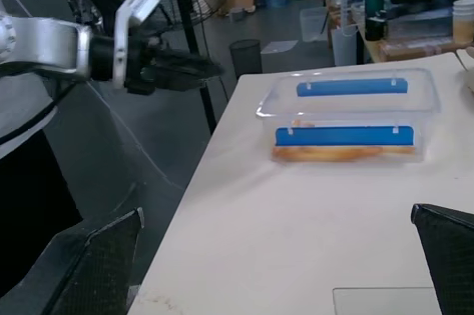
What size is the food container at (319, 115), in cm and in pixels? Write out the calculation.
Real size ~ 17.9 cm
Edges: (258, 116), (435, 114)
Size in the image = sqrt((435 - 258)**2 + (116 - 114)**2) = 177 px
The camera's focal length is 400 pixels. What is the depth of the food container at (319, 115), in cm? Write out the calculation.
Distance from the camera = focal length * real size / size in the image = 400 * 17.9 / 177 = 40.5 cm
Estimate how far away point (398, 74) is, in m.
0.480
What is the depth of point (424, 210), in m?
0.098
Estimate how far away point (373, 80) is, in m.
0.487
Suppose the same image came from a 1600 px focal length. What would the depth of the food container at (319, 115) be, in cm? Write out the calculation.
Distance from the camera = focal length * real size / size in the image = 1600 * 17.9 / 177 = 161.8 cm
